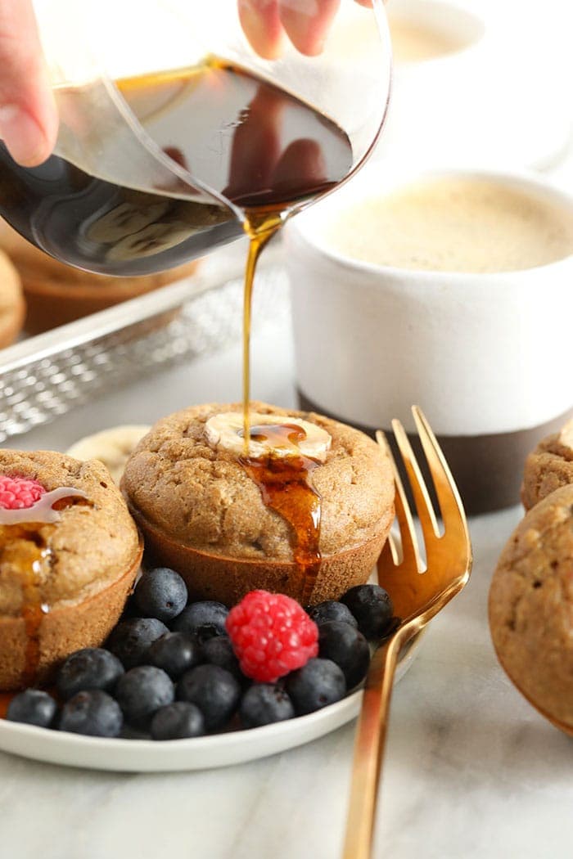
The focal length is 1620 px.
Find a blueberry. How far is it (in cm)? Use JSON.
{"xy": [143, 694], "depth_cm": 37.3}
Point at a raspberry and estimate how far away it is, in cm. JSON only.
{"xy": [271, 636], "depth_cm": 37.6}
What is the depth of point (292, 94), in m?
0.390
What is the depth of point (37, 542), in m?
0.383
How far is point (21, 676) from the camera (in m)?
0.384
